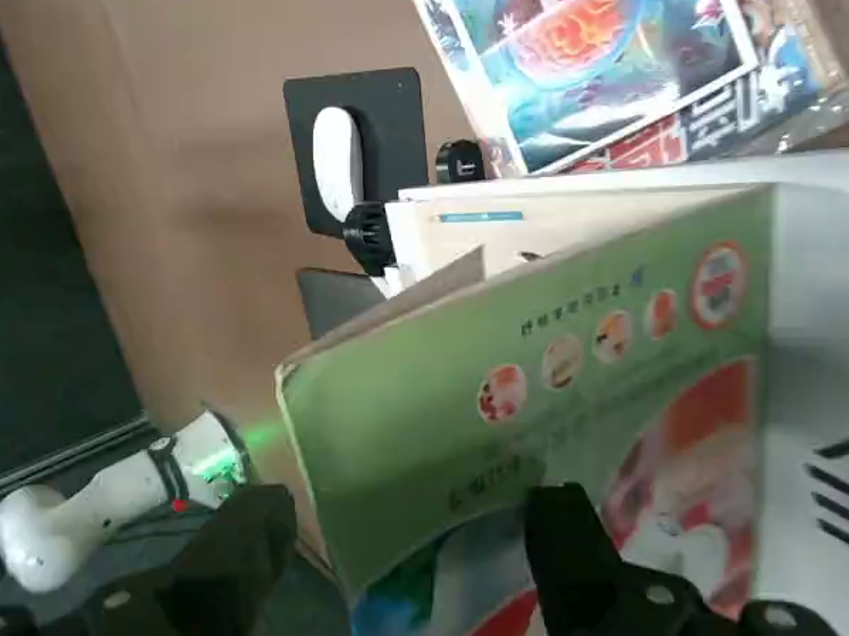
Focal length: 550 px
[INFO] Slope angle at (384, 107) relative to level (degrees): 0°
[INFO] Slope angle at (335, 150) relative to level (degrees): 8°
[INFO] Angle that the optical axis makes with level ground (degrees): 38°
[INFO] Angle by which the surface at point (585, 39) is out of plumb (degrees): 74°
